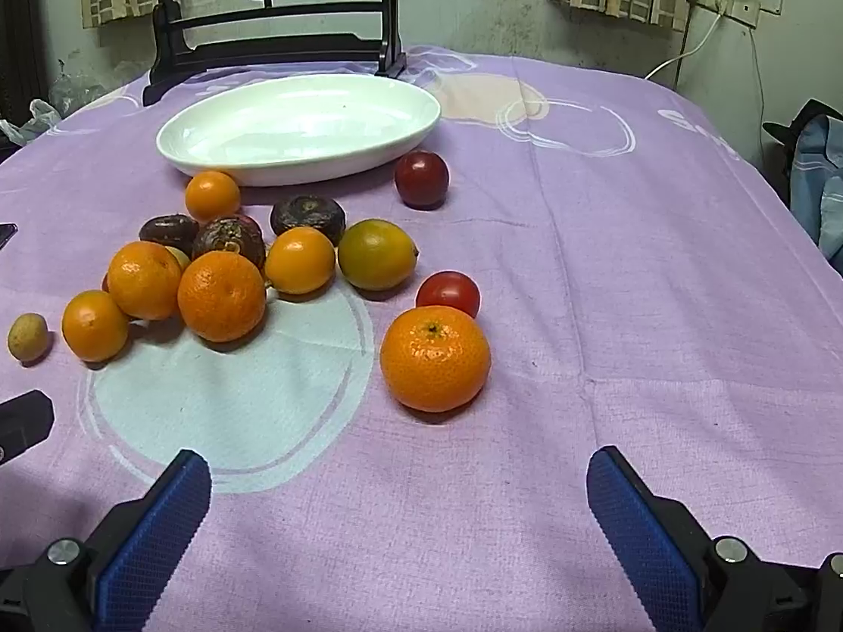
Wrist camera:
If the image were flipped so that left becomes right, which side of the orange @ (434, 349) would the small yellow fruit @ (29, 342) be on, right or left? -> right
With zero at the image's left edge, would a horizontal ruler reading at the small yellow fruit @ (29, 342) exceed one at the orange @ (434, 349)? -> no
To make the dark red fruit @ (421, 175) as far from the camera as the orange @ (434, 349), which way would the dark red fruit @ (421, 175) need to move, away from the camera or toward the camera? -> toward the camera
